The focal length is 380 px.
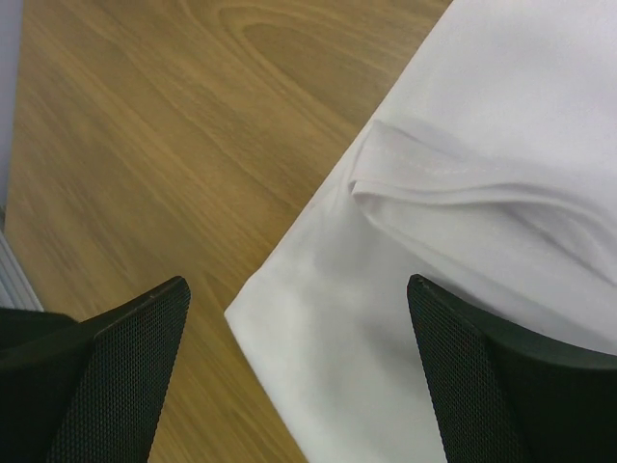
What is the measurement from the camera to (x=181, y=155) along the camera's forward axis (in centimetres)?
25.2

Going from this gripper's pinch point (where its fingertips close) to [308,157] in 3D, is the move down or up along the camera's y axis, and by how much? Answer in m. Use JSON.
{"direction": "up", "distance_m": 0.058}

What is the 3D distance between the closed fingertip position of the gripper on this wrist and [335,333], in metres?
0.047

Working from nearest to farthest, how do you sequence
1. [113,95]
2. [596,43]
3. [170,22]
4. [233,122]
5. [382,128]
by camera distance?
[596,43] → [382,128] → [233,122] → [170,22] → [113,95]

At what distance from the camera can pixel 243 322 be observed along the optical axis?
213 mm

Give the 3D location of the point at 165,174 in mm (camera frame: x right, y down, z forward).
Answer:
(-103, -42, 266)

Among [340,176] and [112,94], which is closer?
[340,176]

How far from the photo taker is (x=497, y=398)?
0.077m

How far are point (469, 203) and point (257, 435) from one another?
199 mm

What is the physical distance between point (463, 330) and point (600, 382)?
0.148 ft

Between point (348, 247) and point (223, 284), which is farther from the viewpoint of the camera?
point (223, 284)

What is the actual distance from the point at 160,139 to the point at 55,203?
207 mm

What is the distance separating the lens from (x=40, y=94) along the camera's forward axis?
0.376m

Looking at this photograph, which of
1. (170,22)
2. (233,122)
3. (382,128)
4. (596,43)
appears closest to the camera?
(596,43)

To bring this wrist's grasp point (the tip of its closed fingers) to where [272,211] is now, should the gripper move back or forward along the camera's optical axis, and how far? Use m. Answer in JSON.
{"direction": "forward", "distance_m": 0.060}

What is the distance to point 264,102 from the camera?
7.98 inches

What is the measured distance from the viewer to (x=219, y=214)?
236mm

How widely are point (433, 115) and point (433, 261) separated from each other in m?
0.058

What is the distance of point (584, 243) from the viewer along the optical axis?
124mm

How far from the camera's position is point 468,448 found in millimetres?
92

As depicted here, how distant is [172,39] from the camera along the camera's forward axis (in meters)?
0.243

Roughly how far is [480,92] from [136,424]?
0.158 m

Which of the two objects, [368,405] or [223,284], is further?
[223,284]

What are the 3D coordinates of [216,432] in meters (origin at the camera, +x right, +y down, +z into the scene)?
(-0.068, 0.143, 0.270)

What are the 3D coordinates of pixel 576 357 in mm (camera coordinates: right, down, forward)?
(48, 22, 67)

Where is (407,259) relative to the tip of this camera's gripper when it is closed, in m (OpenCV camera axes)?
(0.046, -0.009, 0.007)

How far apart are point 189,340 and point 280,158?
156 mm
